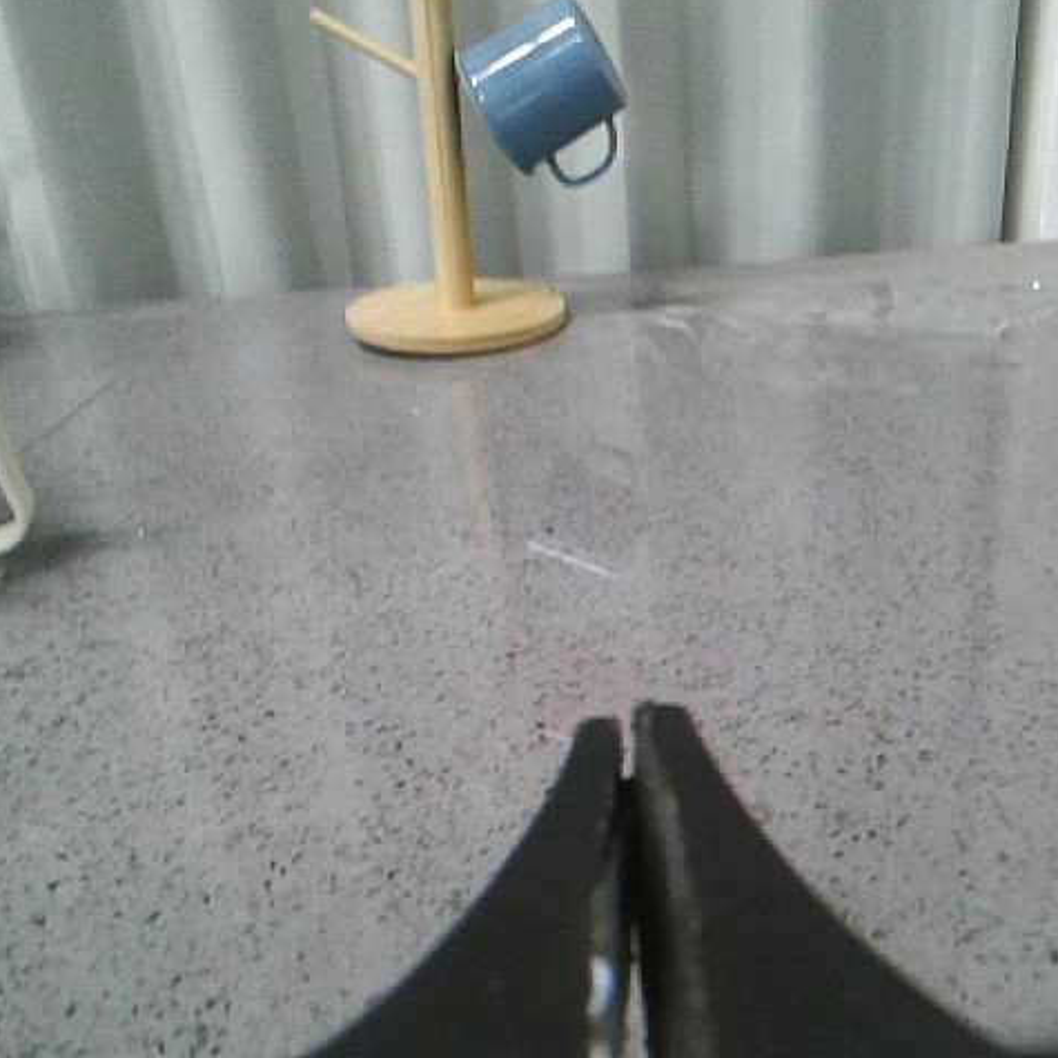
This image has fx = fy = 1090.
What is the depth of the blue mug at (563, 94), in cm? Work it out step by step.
Real size ≈ 7.4 cm
Endpoints: (492, 137), (615, 64)
Size in the image = √((615 − 492)² + (137 − 64)²) = 143 px
Distance from the camera = focal length × real size ÷ size in the image = 1090 × 7.4 ÷ 143 = 56.4 cm
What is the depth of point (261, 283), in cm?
77.1
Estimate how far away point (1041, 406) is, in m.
0.48
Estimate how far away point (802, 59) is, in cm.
75.1
